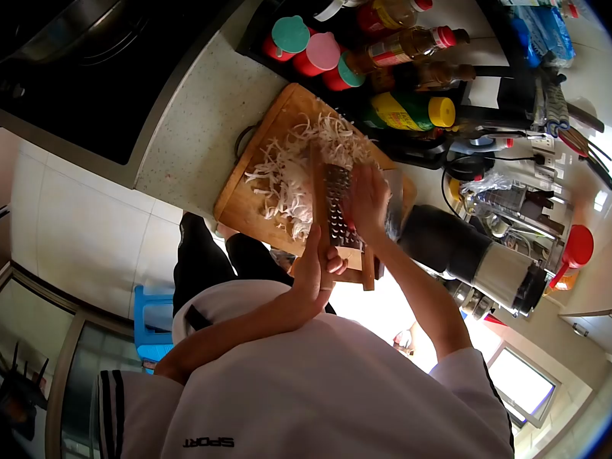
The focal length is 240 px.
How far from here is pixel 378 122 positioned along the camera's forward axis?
0.475 m

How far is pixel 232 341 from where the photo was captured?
26.3cm

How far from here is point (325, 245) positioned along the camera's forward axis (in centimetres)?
36.3

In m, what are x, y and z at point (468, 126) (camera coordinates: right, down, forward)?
(0.285, -0.177, 0.309)

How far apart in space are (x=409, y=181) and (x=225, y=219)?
1.668 feet

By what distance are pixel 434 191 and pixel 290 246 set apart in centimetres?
58.9

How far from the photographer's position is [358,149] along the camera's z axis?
500mm

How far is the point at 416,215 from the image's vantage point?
67.9 cm

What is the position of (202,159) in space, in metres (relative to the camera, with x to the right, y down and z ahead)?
(-0.199, -0.134, 0.406)

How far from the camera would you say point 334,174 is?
0.441 metres

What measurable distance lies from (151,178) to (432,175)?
839mm

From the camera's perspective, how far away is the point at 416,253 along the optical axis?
657mm

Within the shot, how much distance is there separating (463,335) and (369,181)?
29.4 cm

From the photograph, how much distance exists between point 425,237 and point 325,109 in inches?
17.42

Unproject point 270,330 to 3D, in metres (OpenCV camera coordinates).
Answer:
(-0.046, 0.132, 0.284)

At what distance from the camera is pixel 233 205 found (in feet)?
1.443

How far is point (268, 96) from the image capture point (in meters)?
0.413
